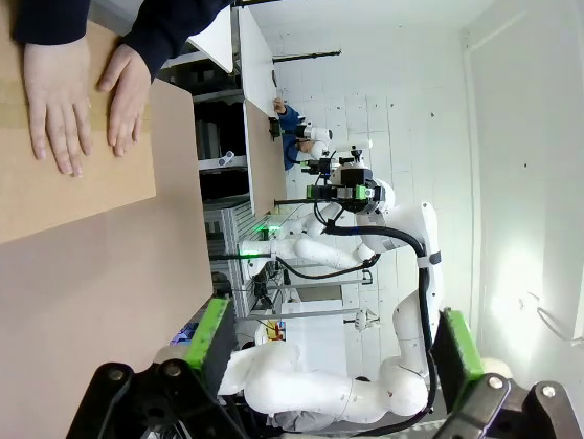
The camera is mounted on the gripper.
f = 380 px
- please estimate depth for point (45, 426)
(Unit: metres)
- approximately 0.38 m
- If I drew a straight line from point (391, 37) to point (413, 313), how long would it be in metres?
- approximately 2.99 m
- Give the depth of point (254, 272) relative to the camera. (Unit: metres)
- approximately 1.93 m
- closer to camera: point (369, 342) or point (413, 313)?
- point (413, 313)
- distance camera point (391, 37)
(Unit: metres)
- approximately 3.05 m
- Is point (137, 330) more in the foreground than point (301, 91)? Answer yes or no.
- yes
